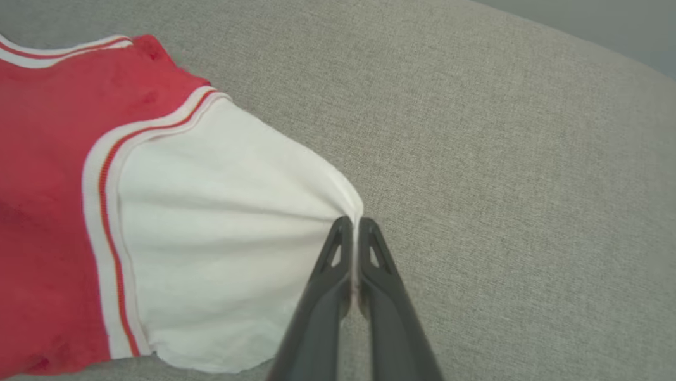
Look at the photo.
Query: The jersey T-shirt at (16, 191): less than 10 centimeters from camera? Yes or no?
Result: No.
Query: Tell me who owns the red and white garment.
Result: I can't tell who owns it from the photo.
Query: What distance is there between the jersey T-shirt at (16, 191) and point (200, 301)? Round it.
Result: Looks like 12 centimeters.
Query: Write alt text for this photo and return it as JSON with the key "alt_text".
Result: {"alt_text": "A dark two-fingered gripper holding the white part of a red and white garment above a grey surface."}
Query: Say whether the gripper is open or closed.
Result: The gripper is closed, pinching the edge of some white fabric.
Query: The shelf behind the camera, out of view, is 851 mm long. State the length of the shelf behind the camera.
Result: 851 mm
Query: Point (586, 268) and point (531, 98): how much farther off is the second one? Round it.
Result: Depth difference is 4 centimeters.
